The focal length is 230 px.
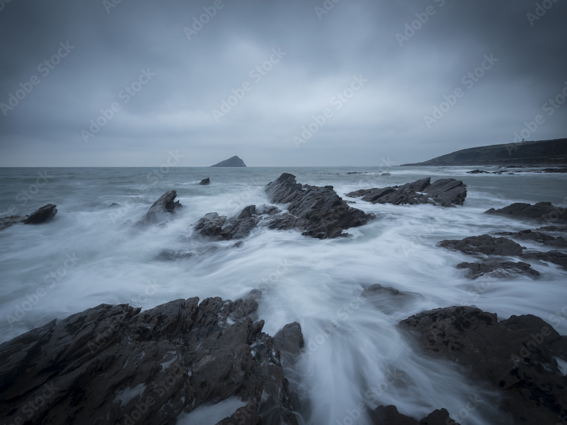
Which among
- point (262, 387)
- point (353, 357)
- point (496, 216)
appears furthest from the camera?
point (496, 216)

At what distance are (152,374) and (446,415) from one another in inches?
163

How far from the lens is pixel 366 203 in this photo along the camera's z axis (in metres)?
18.9

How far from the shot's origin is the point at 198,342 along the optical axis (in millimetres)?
4244

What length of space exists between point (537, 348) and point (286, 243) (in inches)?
309

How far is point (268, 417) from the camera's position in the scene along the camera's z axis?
10.3ft

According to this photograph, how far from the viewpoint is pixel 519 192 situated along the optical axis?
74.7 ft

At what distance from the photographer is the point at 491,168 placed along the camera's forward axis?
2918 inches

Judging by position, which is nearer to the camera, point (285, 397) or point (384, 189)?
point (285, 397)

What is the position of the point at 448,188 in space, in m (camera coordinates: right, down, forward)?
(13.74, -1.94, 19.11)

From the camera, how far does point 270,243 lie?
10411mm

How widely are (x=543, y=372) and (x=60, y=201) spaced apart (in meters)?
28.2

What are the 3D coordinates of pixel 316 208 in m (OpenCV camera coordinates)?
(1.87, -0.23, 12.91)

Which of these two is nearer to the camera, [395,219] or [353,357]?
[353,357]

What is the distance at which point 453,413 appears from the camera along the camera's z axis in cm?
331

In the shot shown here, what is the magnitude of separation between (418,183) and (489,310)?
19885 millimetres

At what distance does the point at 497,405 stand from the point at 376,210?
13169 mm

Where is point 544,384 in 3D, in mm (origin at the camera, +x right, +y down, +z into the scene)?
(3641, 2401, 3168)

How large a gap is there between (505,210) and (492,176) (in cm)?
4030

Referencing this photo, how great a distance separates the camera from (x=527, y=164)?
7808 cm

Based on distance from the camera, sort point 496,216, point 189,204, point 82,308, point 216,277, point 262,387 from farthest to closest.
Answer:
point 189,204
point 496,216
point 216,277
point 82,308
point 262,387

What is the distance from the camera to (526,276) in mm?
6015

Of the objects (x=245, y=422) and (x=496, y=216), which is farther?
(x=496, y=216)
